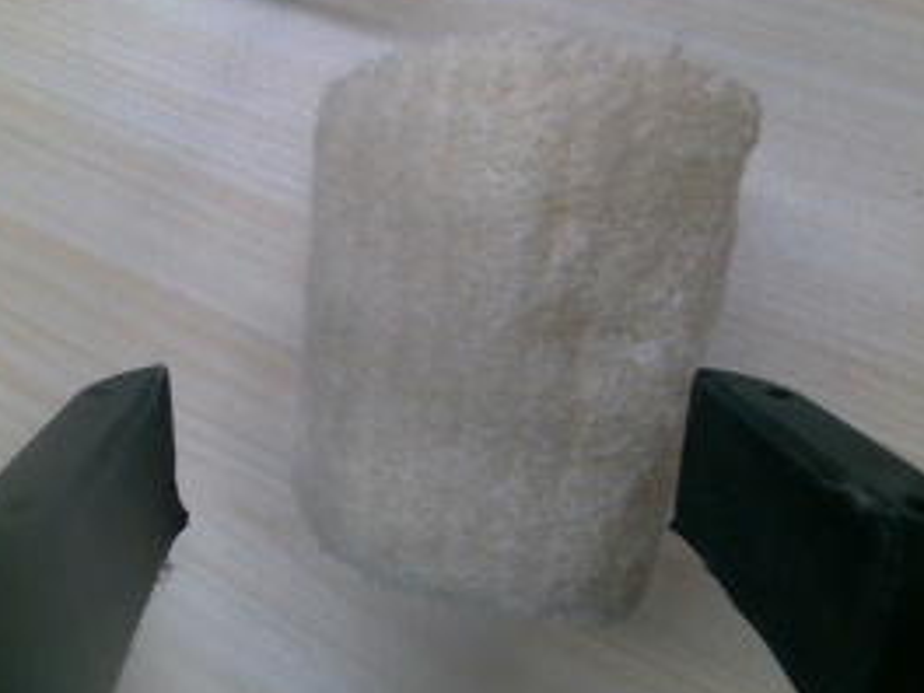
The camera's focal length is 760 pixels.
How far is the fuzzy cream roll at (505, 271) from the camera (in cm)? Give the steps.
Physical span ≈ 8.0 cm
Opposite edges: (432, 594), (559, 35)
Span in pixels = √((559 - 432)² + (594 - 35)²) = 573 px
Distance from the camera = focal length · physical span / span in pixels = 760 · 8.0 / 573 = 10.6 cm
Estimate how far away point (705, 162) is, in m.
0.103
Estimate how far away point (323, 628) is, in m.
0.172
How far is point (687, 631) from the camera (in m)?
0.152
